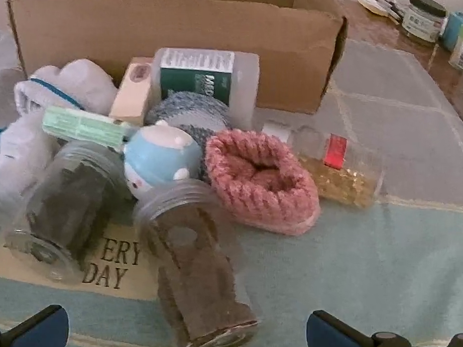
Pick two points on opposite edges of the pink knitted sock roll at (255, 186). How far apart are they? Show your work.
Real size ≈ 4.4 cm
Opposite edges: (227, 209), (294, 156)
Apparent size = √((294 − 227)² + (209 − 156)²) = 85 px
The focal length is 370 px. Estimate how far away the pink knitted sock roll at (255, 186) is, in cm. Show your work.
Depth = focal length × real size / apparent size = 370 × 4.4 / 85 = 19.2 cm
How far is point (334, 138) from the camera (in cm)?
23.9
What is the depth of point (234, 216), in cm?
20.4
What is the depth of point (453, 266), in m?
0.23
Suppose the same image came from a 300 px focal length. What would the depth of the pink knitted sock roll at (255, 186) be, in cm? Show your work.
Depth = focal length × real size / apparent size = 300 × 4.4 / 85 = 15.5 cm
